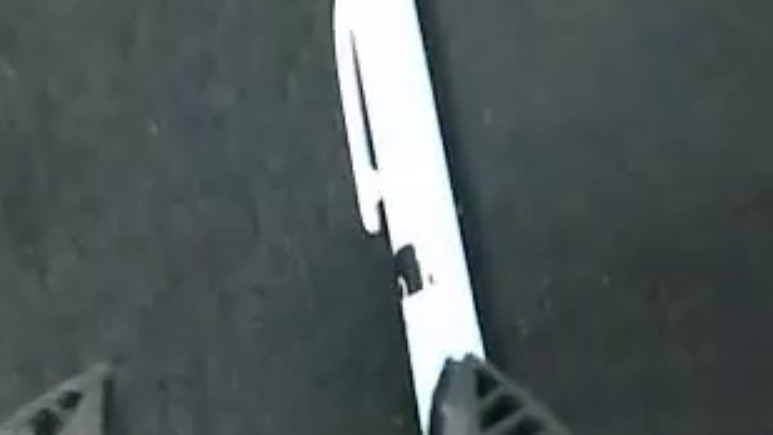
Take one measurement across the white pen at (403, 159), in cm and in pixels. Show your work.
Real size: about 1.5 cm
Opposite edges: (353, 170), (444, 152)
Size in pixels = sqrt((444 - 353)^2 + (170 - 152)^2) = 93 px
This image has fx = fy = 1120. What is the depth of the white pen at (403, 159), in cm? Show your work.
Depth = focal length * real size / size in pixels = 1120 * 1.5 / 93 = 18.1 cm
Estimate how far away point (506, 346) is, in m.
0.18
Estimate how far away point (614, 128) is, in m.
0.18
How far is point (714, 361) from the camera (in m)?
0.17
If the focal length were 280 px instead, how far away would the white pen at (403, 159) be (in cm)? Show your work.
Depth = focal length * real size / size in pixels = 280 * 1.5 / 93 = 4.5 cm
